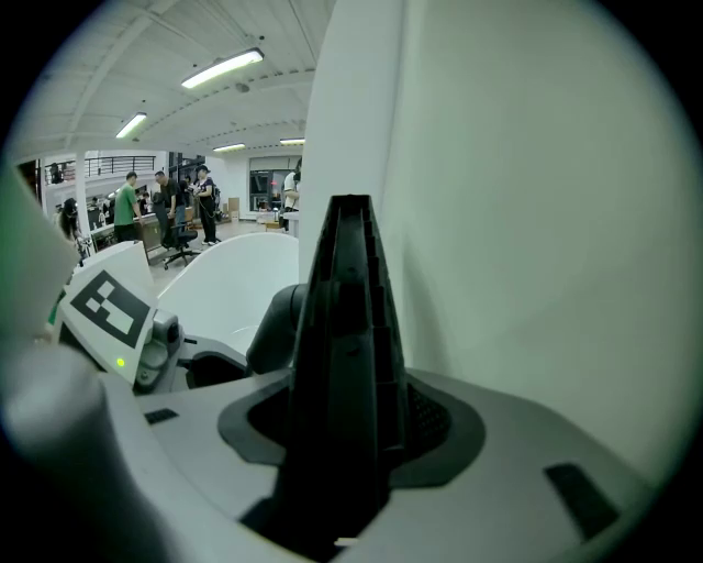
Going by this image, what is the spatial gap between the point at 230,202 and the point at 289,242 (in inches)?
275.58

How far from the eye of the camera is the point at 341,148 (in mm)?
310

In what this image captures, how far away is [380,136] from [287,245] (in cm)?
86.9

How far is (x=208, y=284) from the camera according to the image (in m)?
0.794

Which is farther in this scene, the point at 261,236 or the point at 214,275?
the point at 261,236

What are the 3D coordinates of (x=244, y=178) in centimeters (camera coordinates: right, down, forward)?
(-411.5, -394.2, 501.7)

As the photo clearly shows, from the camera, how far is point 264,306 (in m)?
0.996

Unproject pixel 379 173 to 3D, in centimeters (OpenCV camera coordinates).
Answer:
(5.8, -24.4, 32.8)

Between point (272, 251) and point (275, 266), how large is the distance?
0.103m

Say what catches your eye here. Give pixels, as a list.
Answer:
- black ribbed wedge (346,353)

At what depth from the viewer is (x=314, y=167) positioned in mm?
331

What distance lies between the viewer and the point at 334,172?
0.333m

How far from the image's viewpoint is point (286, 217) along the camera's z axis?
4.534 feet

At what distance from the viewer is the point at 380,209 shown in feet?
1.196

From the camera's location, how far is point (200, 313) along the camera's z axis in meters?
0.721

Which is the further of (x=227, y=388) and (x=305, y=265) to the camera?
(x=305, y=265)

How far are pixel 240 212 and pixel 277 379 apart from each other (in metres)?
7.723

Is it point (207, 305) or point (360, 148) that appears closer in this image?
point (360, 148)
